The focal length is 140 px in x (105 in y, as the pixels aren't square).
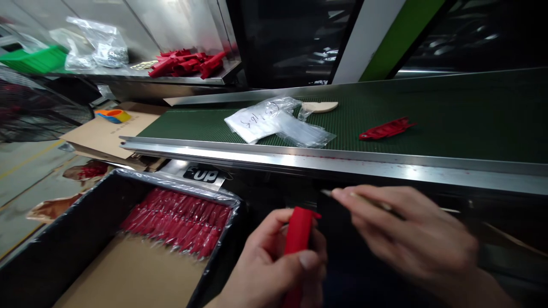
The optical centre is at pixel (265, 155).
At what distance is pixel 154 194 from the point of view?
23.94 inches

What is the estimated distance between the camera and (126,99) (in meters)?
1.042

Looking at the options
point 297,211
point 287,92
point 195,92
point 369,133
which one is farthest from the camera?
point 195,92

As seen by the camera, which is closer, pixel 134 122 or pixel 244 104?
pixel 244 104

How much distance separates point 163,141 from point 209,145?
19.1cm

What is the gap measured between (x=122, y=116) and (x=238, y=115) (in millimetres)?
788

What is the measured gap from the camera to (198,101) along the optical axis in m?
0.632

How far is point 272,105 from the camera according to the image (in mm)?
425

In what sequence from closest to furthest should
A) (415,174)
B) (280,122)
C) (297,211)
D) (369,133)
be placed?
1. (297,211)
2. (415,174)
3. (369,133)
4. (280,122)

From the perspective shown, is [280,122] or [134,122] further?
[134,122]

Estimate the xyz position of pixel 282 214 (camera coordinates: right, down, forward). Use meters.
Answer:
(0.018, 0.084, 0.145)

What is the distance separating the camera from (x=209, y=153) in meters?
0.385

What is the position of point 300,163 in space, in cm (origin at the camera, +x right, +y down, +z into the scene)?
(7.5, 2.5, 30.0)

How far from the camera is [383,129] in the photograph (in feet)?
1.004

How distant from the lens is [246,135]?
1.276ft

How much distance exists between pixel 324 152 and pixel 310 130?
0.320 feet

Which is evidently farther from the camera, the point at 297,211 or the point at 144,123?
the point at 144,123

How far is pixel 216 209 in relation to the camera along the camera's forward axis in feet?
1.764

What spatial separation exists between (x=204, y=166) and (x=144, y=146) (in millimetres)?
245

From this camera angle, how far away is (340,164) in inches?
10.93

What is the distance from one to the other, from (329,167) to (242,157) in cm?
20.2

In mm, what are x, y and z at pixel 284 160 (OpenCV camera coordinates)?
(43, 17, 315)

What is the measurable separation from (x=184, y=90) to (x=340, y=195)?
91.3 centimetres
